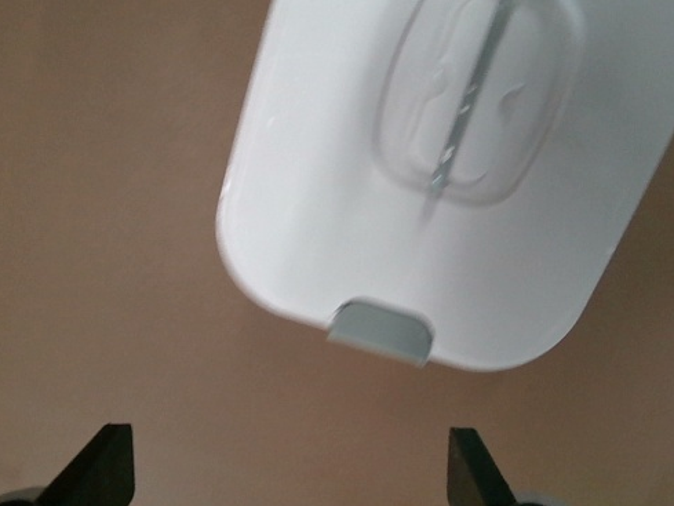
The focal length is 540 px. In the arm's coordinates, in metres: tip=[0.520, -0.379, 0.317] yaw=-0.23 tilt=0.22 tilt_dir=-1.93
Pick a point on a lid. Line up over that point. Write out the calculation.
Lid: at (337, 148)
Where the gripper would land: (317, 255)
Offset right in the picture ≈ 0.014 m
Offset up in the picture ≈ 0.065 m
Picture right, in the arm's axes = (cos(yaw), sin(yaw)) = (cos(-0.23), sin(-0.23)) = (0.974, -0.228)
Picture up, in the arm's axes = (-sin(yaw), cos(yaw)) = (0.228, 0.974)
Move = offset right · picture right + offset up · picture up = 0.014 · (0.974, -0.228) + 0.065 · (0.228, 0.974) = (0.028, 0.060) m
New position = tip + move = (0.520, -0.379) + (0.028, 0.060) = (0.548, -0.319) m
Length of the move = √(0.028² + 0.060²) = 0.066 m
Lined up to begin with (within 0.02 m)? 0.066 ≥ 0.02, so no
